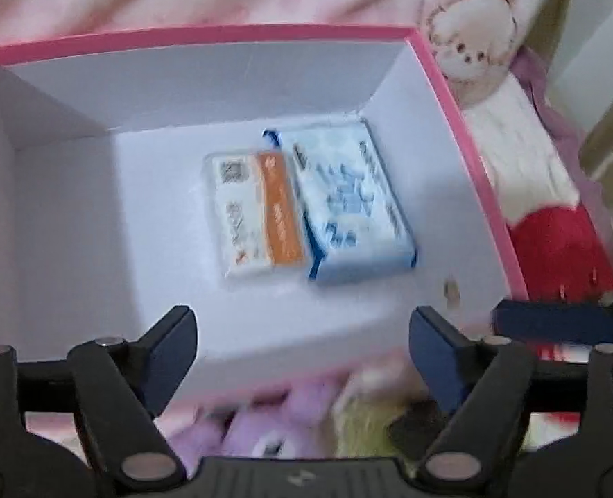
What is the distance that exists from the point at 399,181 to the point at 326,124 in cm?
7.3

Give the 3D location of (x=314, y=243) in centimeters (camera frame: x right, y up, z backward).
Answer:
(0.5, 0.4, -34.9)

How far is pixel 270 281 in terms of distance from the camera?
34.4cm

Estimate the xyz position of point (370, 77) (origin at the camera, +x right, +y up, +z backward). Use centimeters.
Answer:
(4.8, 12.8, -37.0)

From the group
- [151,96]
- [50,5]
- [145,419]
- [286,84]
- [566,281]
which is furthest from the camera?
[566,281]

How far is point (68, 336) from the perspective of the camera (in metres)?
0.30

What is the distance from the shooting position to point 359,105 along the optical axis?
1.333 feet

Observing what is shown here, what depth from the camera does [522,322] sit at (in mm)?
192

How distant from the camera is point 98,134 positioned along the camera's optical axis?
1.132ft

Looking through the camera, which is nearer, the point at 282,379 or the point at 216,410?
the point at 216,410

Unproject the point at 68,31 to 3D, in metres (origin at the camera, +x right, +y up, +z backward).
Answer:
(-0.141, 0.125, -0.261)

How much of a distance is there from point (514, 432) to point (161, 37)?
0.27 meters

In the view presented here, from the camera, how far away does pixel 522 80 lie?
0.48 metres

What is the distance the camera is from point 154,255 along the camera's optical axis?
0.33 meters

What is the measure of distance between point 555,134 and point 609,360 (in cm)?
44.2

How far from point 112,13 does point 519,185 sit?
0.36 metres

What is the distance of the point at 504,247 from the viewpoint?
0.29 metres

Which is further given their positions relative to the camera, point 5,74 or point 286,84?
point 286,84

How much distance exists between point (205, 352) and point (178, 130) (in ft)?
0.53

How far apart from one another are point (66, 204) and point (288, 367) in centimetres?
18.5

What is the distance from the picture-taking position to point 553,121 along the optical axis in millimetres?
462

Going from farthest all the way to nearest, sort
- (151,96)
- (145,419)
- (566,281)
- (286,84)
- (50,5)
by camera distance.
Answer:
(566,281)
(286,84)
(151,96)
(50,5)
(145,419)

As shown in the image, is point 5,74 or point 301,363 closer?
point 5,74
